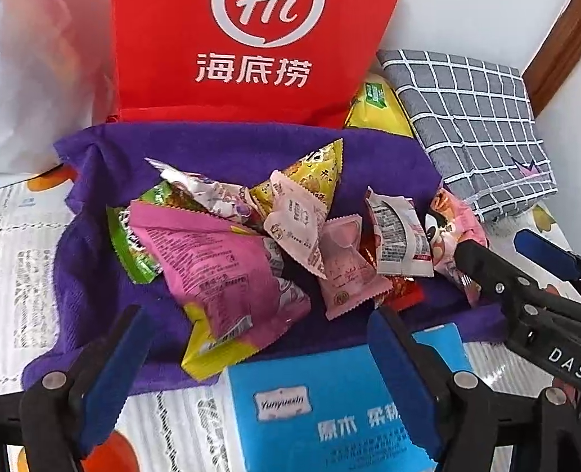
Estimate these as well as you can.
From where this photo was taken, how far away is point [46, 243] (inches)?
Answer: approximately 8.5in
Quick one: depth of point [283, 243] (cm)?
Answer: approximately 21.6cm
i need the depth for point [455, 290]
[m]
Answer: approximately 0.288m
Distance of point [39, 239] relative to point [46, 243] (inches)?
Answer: approximately 0.3in
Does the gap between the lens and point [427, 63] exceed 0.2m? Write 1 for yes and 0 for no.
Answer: 1
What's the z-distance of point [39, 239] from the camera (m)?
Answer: approximately 0.216m
